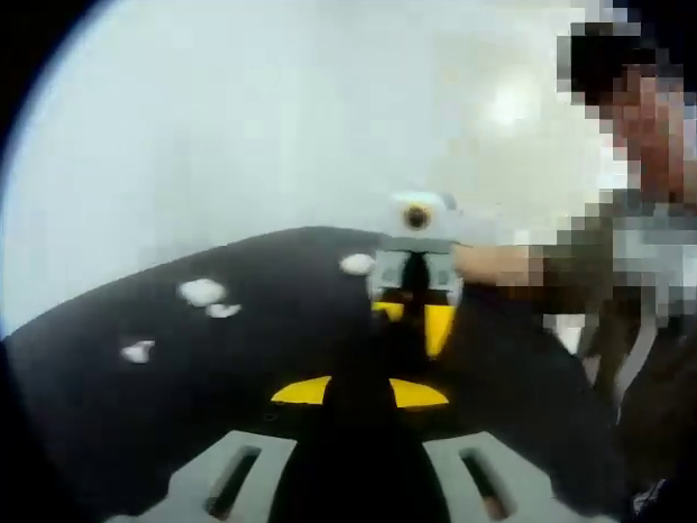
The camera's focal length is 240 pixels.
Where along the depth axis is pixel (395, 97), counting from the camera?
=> Approximately 70.9cm.
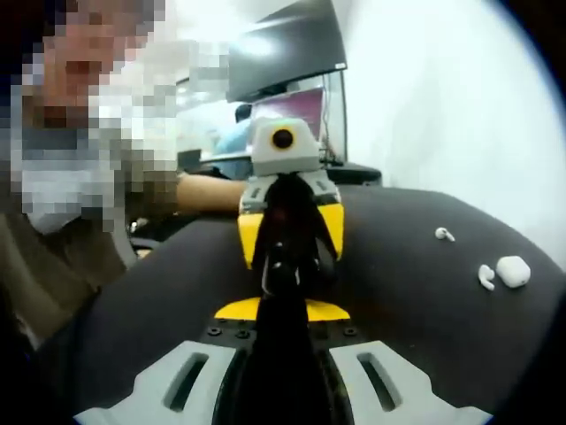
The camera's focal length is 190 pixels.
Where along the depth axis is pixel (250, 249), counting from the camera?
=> Approximately 12.6cm.
